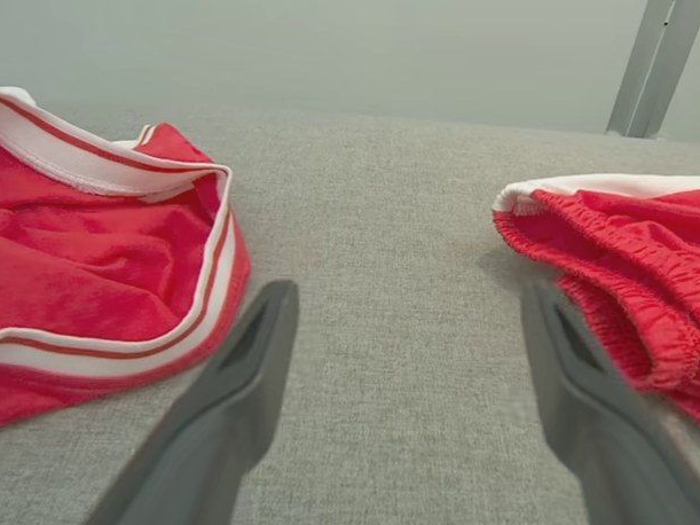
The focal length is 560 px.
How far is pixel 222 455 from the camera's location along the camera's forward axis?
0.08 metres

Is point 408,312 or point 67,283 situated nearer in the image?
point 67,283

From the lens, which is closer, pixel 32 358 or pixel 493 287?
pixel 32 358

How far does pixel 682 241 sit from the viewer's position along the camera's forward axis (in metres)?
0.22

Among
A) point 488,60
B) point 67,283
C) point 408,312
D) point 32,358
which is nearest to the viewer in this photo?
point 32,358

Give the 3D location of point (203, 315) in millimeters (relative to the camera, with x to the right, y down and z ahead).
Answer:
(-54, 20, 212)

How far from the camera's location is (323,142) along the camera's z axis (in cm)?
37.5

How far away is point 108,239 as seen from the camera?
0.764 ft

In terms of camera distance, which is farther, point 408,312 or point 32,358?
point 408,312

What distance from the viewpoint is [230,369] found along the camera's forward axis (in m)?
0.09

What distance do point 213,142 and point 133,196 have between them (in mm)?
127

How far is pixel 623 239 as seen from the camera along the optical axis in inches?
8.47

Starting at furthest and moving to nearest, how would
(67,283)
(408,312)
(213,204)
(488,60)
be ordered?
(488,60), (213,204), (408,312), (67,283)

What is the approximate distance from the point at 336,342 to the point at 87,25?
64.9 centimetres

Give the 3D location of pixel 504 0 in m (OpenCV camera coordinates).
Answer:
(0.184, -0.311, 0.654)

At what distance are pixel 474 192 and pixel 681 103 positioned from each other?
0.57 m

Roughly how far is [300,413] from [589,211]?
0.14 metres

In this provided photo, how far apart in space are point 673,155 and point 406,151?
202mm

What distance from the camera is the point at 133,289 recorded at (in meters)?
0.22

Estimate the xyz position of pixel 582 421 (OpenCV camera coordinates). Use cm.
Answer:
(3.2, 2.2, 7.6)

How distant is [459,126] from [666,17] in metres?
0.43

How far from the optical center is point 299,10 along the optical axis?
0.68 metres

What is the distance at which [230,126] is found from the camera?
1.305 ft
